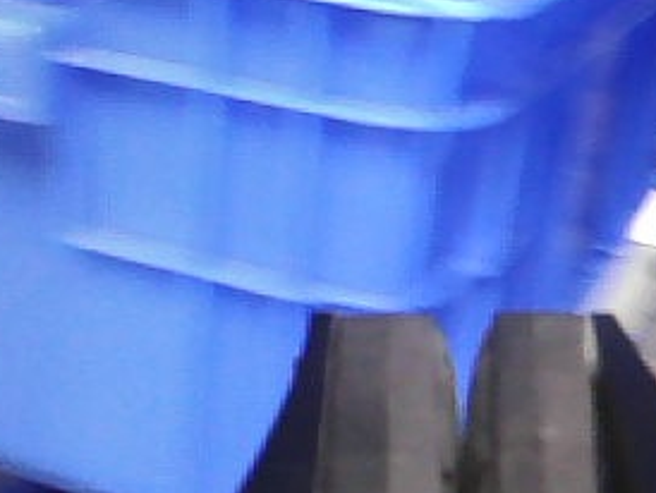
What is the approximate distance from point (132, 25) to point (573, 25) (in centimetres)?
13.0

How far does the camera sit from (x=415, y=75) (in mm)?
266

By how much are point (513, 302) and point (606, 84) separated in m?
0.10

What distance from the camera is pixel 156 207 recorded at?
304 mm

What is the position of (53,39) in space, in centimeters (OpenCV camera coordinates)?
(-6.3, -4.8, 28.7)

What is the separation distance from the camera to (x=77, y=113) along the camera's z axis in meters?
0.30

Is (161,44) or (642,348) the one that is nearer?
(161,44)

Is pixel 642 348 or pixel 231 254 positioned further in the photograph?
pixel 642 348

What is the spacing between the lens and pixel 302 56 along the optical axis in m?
0.27

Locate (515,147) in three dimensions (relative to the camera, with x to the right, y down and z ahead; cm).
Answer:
(5.0, -2.6, 32.0)

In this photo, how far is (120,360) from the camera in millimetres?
328

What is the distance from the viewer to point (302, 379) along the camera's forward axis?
4.12 inches

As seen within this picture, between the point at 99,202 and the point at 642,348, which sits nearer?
the point at 99,202

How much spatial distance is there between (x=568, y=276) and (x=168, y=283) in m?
0.18

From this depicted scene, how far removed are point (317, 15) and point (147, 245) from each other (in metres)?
0.08

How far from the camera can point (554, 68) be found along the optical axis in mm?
337

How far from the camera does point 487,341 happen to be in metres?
0.11

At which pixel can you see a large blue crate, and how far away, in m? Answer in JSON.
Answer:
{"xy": [223, 92], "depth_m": 0.276}
